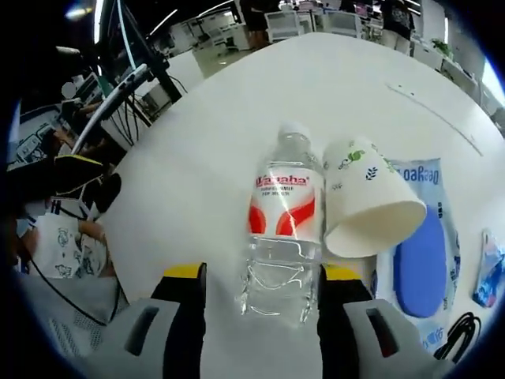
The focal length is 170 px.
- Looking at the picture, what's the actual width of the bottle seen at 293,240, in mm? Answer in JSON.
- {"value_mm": 45}
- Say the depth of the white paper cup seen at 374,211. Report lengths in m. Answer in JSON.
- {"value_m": 0.070}
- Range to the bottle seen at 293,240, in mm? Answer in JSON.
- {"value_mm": 89}
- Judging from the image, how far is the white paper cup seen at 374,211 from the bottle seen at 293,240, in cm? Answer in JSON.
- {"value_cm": 4.7}
